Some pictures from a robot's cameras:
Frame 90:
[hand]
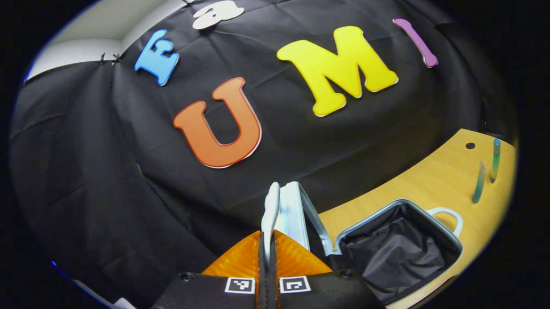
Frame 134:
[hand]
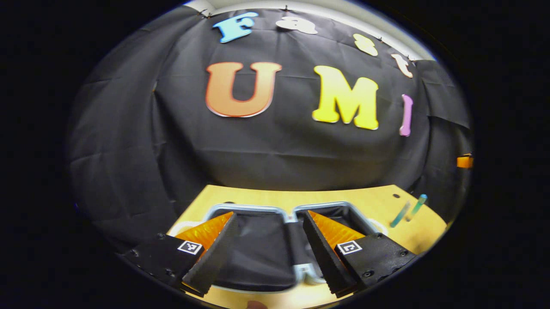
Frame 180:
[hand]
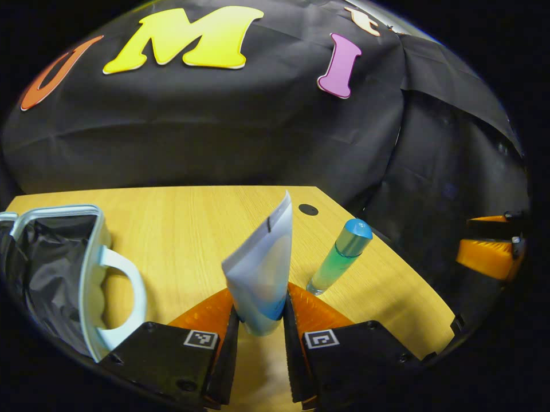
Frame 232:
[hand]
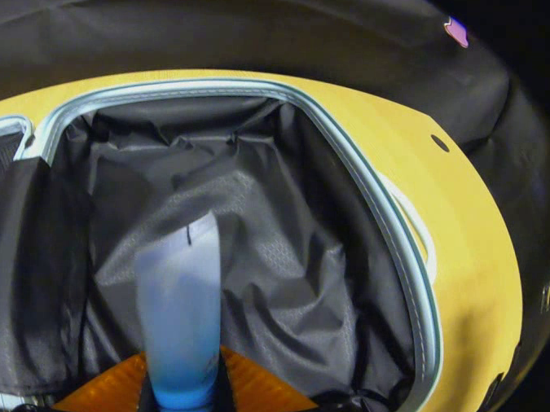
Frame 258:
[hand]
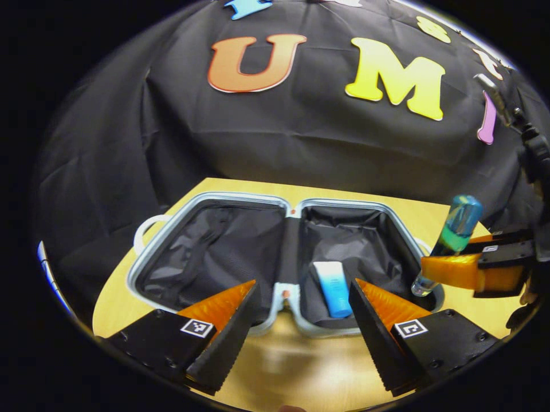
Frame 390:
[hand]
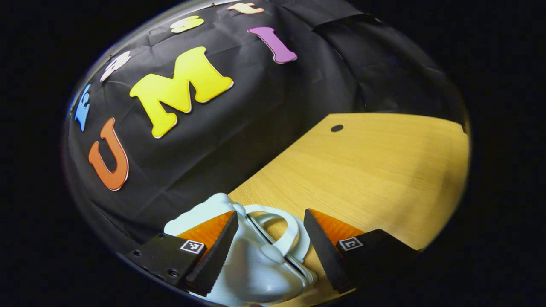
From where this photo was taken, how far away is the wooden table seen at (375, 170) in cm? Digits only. 30.5
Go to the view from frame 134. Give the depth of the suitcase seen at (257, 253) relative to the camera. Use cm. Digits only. 23.5
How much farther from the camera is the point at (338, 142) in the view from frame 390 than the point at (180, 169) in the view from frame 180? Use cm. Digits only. 8.7
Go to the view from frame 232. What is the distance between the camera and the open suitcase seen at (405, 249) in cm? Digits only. 15.5
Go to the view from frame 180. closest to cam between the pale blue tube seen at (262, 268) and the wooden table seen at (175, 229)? pale blue tube
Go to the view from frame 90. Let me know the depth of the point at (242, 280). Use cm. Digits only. 6.0
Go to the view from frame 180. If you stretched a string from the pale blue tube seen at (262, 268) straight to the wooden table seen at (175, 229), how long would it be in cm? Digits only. 27.7
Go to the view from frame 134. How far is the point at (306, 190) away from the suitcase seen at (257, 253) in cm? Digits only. 41.6
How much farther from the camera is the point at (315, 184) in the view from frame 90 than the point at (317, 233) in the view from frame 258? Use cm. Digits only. 19.8
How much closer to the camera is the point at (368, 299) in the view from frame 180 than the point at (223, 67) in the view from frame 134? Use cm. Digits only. 17.8
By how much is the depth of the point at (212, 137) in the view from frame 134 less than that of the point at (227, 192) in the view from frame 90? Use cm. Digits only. 9.2
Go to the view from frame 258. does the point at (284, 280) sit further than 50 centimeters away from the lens no
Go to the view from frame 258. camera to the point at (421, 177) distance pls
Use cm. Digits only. 49.4
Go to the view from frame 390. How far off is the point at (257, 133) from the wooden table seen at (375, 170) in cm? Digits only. 46.7
